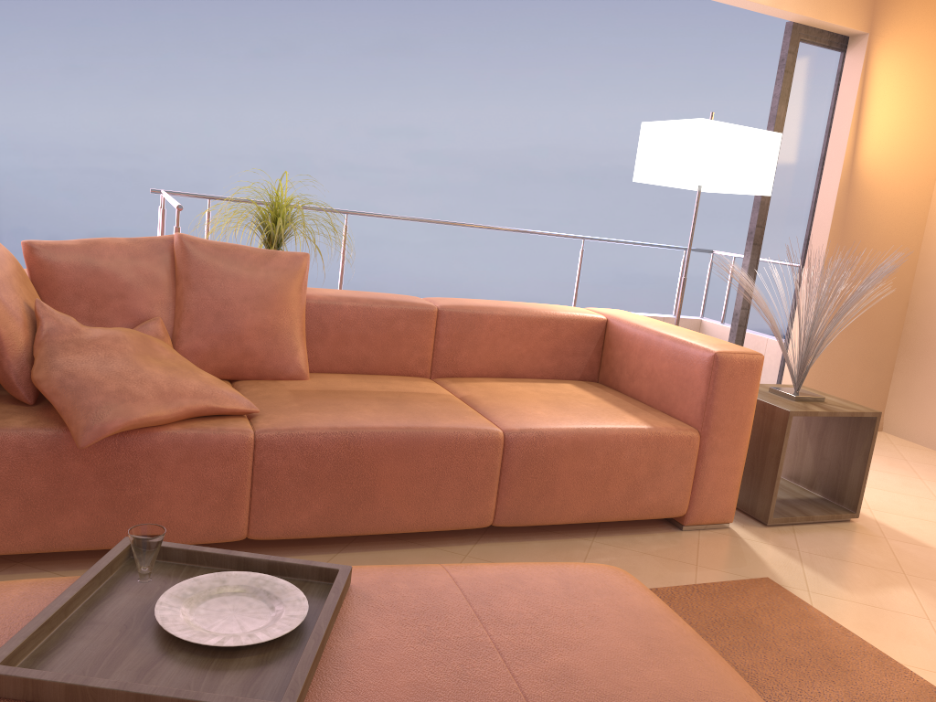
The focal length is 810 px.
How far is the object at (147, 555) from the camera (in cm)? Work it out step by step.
Opposite edges: (158, 524), (140, 581)
True span ≈ 10.3 cm
Span in the image = √((158 - 140)² + (581 - 524)²) = 60 px
Depth = focal length × true span / span in the image = 810 × 10.3 / 60 = 139.1 cm
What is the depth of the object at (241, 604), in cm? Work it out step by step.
Opposite edges: (154, 609), (308, 609)
True span ≈ 25.1 cm
Span in the image = 308 - 154 = 154 px
Depth = focal length × true span / span in the image = 810 × 25.1 / 154 = 132.0 cm
